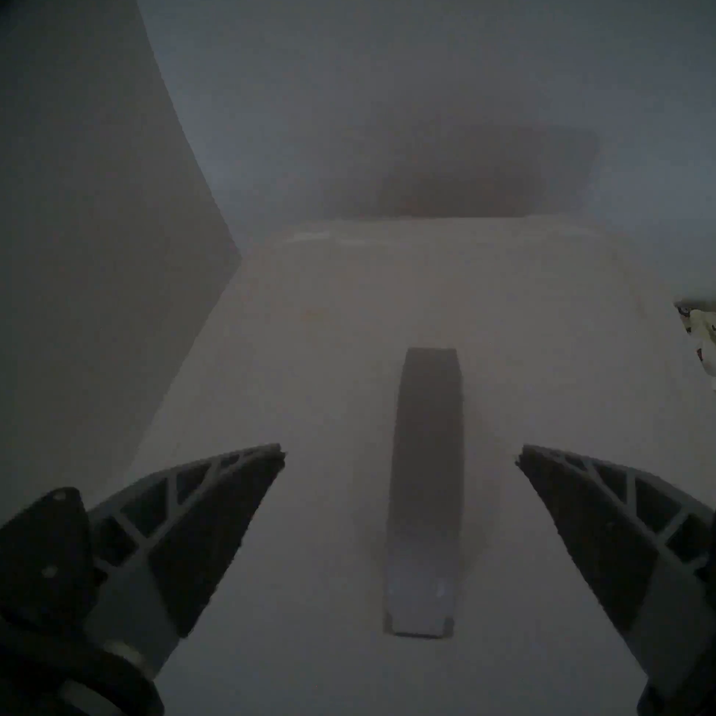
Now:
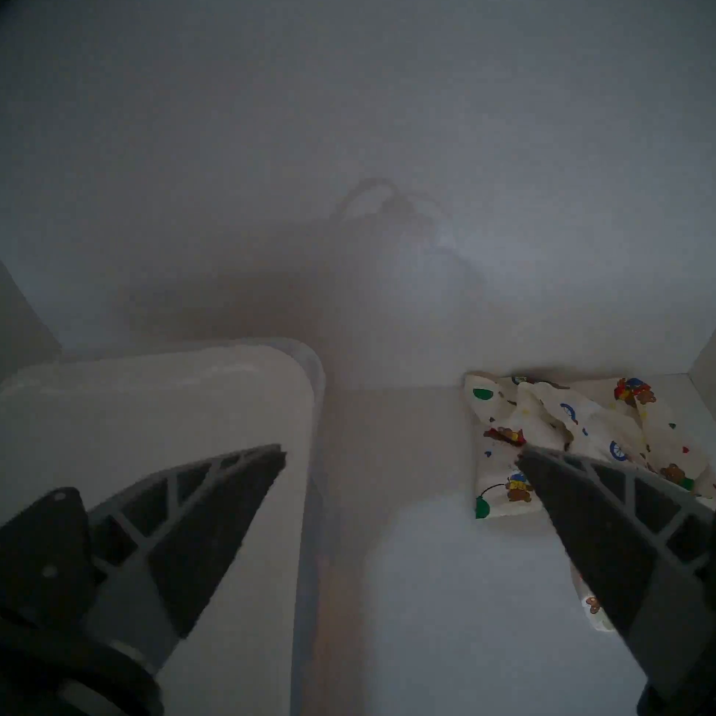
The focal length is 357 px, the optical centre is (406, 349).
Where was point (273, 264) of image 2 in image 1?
[511, 166]
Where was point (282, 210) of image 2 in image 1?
[542, 113]
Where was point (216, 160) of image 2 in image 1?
[498, 57]
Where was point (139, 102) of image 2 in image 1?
out of view
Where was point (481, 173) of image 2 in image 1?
[714, 112]
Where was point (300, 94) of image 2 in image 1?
[595, 16]
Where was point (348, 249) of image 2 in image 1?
[587, 158]
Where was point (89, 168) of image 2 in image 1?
[353, 43]
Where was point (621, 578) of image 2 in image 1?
on the gripper
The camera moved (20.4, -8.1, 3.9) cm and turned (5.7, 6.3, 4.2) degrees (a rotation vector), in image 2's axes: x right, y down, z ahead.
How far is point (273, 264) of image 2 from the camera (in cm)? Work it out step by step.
Match in image 1: (511, 166)
Lens distortion: too large to triangulate
Depth by eye ≈ 37.8 cm
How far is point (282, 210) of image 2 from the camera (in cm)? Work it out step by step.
Match in image 1: (542, 113)
Lens distortion: too large to triangulate
Depth by eye ≈ 33.4 cm
